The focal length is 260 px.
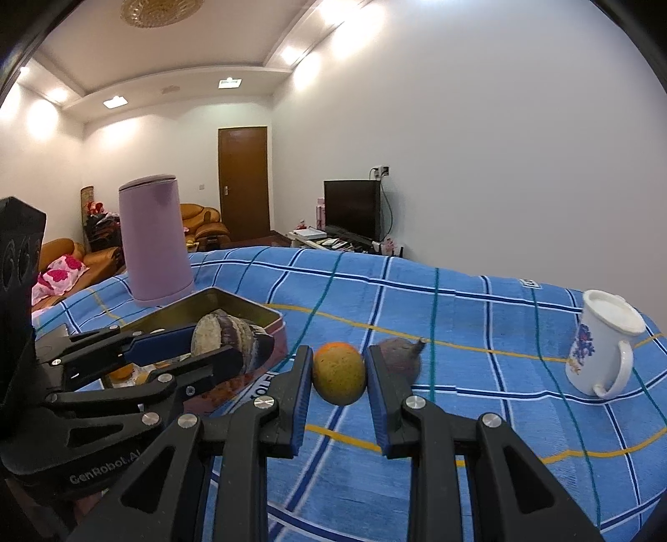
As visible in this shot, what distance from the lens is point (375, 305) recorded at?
344 mm

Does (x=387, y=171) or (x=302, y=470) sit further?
(x=387, y=171)

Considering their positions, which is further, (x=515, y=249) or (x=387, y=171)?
(x=387, y=171)

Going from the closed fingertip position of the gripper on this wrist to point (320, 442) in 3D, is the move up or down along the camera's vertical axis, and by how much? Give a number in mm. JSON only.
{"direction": "down", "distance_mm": 82}

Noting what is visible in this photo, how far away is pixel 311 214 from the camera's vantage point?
295.5cm

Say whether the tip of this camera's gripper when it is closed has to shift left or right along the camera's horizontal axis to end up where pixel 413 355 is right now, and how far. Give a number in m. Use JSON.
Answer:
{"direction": "right", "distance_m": 0.066}

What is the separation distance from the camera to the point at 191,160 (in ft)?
11.07

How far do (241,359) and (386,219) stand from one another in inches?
72.75

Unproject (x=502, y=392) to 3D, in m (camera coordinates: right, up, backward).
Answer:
(0.163, -0.103, -0.197)

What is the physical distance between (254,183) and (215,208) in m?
0.80

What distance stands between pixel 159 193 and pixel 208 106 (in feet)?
14.66

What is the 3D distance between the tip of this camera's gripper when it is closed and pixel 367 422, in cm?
9.6

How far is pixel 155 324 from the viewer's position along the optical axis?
0.870 feet

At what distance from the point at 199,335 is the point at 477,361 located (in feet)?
0.89

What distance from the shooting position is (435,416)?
70 mm

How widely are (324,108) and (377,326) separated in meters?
2.73

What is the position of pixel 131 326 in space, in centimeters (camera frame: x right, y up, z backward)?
(-24.7, -4.7, -23.3)

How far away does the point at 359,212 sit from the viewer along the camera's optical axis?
6.243 ft

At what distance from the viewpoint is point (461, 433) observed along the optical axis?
0.209ft

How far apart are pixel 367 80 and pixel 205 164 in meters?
3.12

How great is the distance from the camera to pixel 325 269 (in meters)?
0.40

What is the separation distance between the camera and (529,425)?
0.15 metres

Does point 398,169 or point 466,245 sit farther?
point 398,169

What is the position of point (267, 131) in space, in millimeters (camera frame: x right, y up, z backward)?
(-1211, 2743, -3789)

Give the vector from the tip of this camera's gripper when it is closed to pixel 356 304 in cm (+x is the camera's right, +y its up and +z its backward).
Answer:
(2.6, 1.3, -21.9)

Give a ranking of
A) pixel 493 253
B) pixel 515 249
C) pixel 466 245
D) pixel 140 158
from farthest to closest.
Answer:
1. pixel 140 158
2. pixel 466 245
3. pixel 493 253
4. pixel 515 249

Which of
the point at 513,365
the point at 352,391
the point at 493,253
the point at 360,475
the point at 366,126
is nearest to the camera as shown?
the point at 352,391
